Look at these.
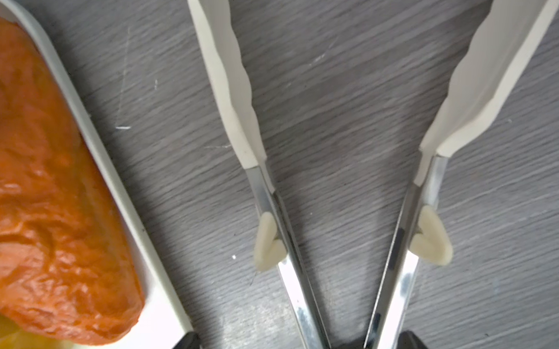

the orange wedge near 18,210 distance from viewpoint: 11.3 cm.
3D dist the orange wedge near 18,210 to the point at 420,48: 16.9 cm.
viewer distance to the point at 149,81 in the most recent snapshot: 14.2 cm.
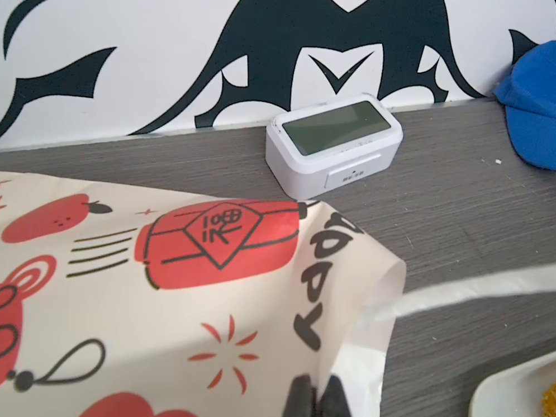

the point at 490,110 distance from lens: 49.3 cm.
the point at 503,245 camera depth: 35.1 cm.
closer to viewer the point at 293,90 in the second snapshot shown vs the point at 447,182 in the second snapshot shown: The point at 447,182 in the second snapshot shown.
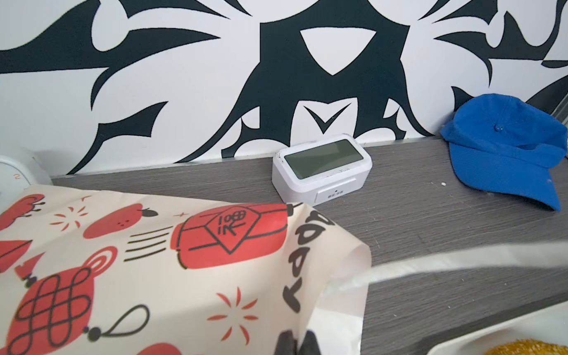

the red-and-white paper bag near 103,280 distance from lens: 14.8 cm.
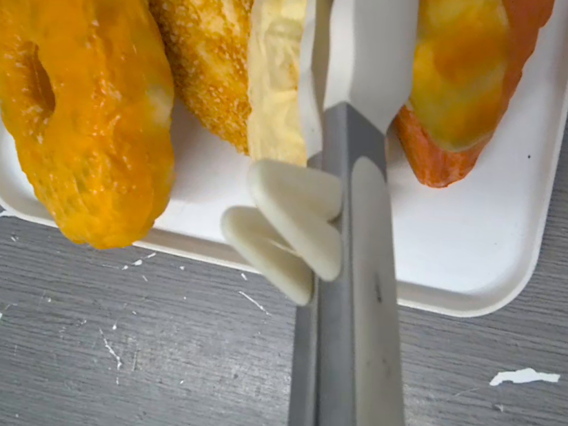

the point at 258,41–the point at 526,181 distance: 14.4 cm.
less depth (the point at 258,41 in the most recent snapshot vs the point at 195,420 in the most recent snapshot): The point at 258,41 in the most recent snapshot.
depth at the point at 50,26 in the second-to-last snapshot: 32.0 cm.
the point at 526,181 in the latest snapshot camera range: 21.8 cm.
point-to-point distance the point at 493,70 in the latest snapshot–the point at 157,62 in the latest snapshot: 12.9 cm.
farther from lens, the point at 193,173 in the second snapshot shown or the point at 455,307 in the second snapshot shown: The point at 193,173 in the second snapshot shown.
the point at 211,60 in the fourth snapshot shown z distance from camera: 20.8 cm.
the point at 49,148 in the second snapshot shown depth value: 40.5 cm.
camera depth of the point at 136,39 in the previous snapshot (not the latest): 34.9 cm.
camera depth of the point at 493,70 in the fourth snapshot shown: 13.4 cm.
